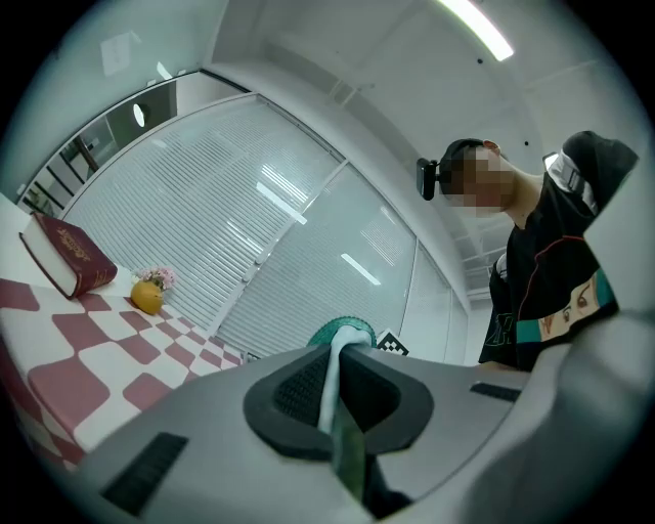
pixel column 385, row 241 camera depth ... 1.233 meters
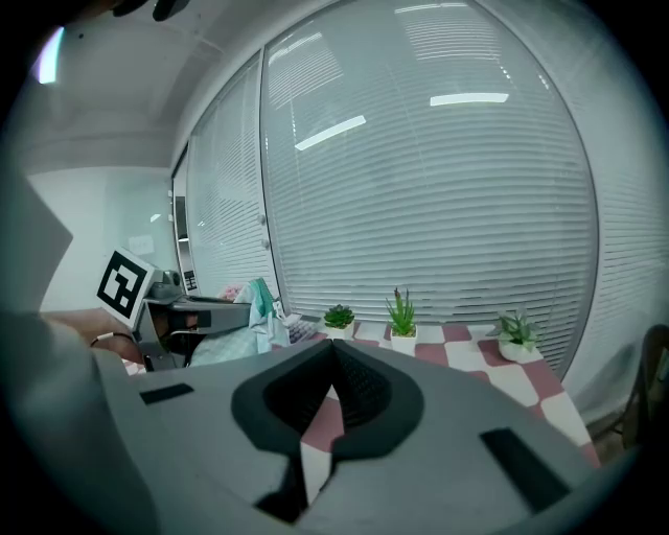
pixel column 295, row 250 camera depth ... 0.555 meters
